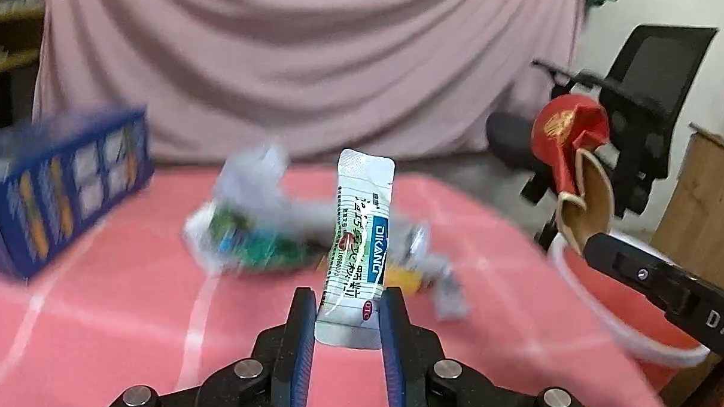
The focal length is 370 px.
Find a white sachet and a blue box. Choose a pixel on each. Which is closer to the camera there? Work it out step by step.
White sachet: pixel (360, 247), depth ≈ 13.3 cm
Blue box: pixel (42, 186), depth ≈ 18.5 cm
Compare the depths: 13.3 < 18.5
Answer: white sachet
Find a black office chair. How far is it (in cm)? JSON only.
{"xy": [630, 113], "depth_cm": 55.4}
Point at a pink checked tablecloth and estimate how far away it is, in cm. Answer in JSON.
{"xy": [72, 340], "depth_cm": 15.1}
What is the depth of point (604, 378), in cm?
18.5
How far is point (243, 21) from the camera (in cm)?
92.7
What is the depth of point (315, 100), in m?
1.07
